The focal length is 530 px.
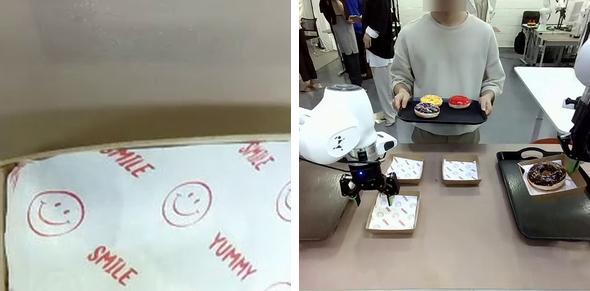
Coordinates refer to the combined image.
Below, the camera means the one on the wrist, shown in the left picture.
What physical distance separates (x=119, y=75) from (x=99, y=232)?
5.3 centimetres

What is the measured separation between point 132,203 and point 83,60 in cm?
5.0

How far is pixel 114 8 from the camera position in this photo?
0.502 feet

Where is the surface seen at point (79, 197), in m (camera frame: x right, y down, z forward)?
(-0.021, 0.017, 0.167)

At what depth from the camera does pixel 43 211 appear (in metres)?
0.17

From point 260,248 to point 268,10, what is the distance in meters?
0.09

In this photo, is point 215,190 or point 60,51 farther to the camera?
point 215,190

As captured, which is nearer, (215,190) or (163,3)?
(163,3)

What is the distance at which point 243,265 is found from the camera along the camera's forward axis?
7.65 inches

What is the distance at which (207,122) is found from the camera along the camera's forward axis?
0.17 meters

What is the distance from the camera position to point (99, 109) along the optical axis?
0.16 metres

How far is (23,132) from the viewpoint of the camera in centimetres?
15.7

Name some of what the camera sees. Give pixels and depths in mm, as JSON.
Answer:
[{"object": "empty paper-lined cardboard box", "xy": [197, 268], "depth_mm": 189}]

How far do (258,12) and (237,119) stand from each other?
3.6cm

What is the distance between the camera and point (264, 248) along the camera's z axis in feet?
0.64

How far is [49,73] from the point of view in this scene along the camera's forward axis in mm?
153

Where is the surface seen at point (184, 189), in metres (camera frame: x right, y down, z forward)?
(0.013, 0.014, 0.176)

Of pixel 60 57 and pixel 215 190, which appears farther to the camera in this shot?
pixel 215 190
